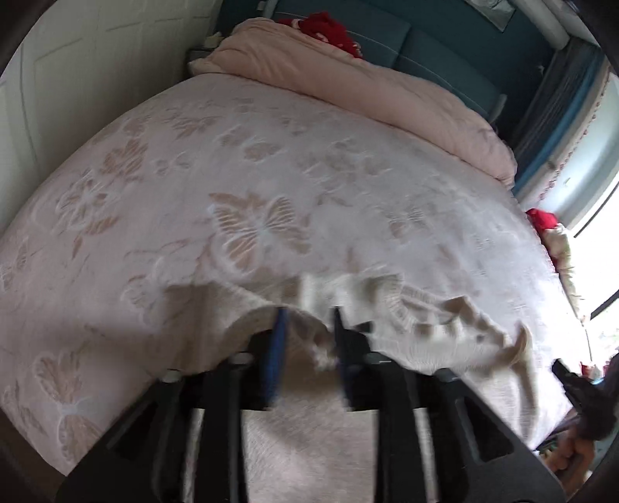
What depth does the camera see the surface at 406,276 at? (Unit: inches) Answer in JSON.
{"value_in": 12.6}
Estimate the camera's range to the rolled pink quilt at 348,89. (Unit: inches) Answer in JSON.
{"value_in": 26.7}
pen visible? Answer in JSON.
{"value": false}
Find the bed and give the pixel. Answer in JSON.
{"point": [271, 163]}
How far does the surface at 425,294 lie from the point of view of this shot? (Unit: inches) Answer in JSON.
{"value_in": 12.3}
